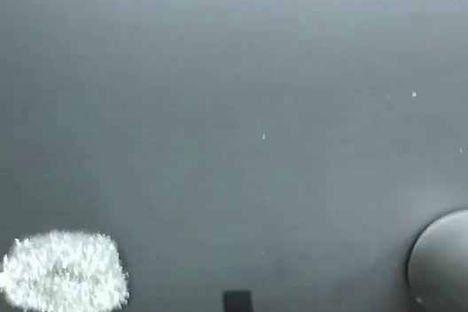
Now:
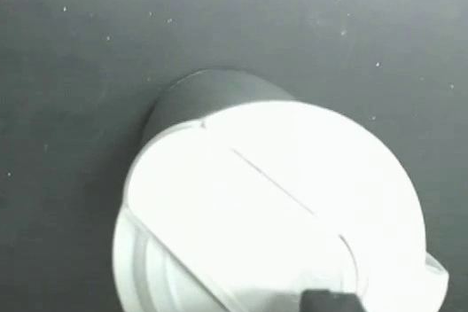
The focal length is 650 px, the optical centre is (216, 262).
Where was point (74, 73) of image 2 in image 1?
[350, 250]
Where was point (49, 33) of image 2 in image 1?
[326, 231]
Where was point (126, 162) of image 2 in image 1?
[401, 296]
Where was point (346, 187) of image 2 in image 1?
out of view
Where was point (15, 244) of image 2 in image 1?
out of view
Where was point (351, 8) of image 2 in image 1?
out of view
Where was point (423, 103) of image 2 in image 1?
out of view
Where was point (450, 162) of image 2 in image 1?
out of view
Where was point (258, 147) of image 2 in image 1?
out of view
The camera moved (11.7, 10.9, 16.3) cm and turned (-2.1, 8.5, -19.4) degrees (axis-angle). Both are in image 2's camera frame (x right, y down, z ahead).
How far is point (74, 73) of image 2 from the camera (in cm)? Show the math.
Same point in image 1: (350, 250)
Lens distortion: small
Without the rotation = (350, 250) rotated by (2.1, -8.5, 19.4) degrees = (254, 255)
Shift in y = 255 - 73 = 182 px
Pixels from centre = 255 - 262 = -7 px
Depth = (focal length * move down - pixels from centre * move ahead) / shift = (650 * 10.9 - (-7) * 16.3) / 182 = (7085 - (-114.1)) / 182 = 7199.1 / 182 = 39.6 cm
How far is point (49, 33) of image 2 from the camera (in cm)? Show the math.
Same point in image 1: (326, 231)
Lens distortion: small
Without the rotation = (326, 231) rotated by (2.1, -8.5, 19.4) degrees = (238, 230)
Shift in y = 230 - 33 = 197 px
Pixels from centre = 230 - 262 = -32 px
Depth = (focal length * move down - pixels from centre * move ahead) / shift = (650 * 10.9 - (-32) * 16.3) / 197 = (7085 - (-521.6)) / 197 = 7606.6 / 197 = 38.6 cm
